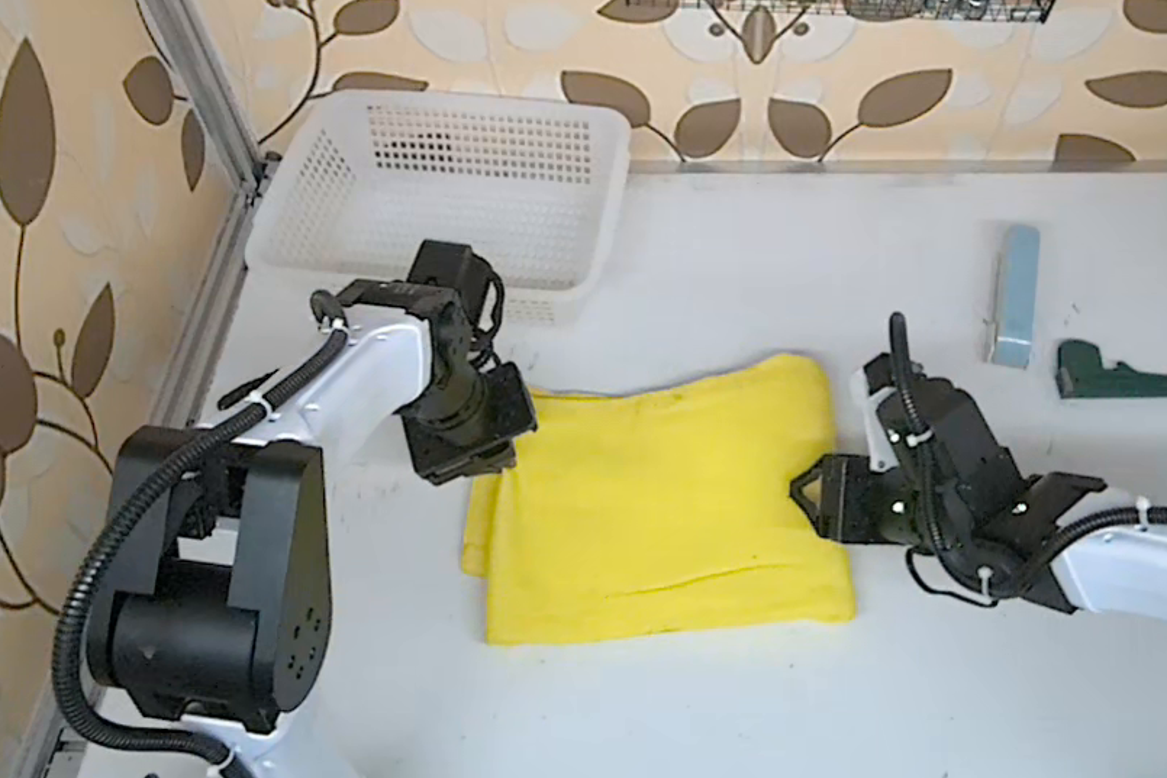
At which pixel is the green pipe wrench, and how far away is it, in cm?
(1083, 371), 104.5 cm
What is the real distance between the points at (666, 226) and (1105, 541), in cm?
70.6
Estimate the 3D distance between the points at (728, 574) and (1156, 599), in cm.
38.6
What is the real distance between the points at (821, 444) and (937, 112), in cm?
45.9
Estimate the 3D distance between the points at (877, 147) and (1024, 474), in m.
0.597
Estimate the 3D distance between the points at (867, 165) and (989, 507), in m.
0.620
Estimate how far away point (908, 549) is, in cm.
79.7
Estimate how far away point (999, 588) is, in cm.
66.4
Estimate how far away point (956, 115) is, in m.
1.213
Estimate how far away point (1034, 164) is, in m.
1.268
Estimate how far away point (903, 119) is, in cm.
121.7
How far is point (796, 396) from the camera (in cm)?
99.2
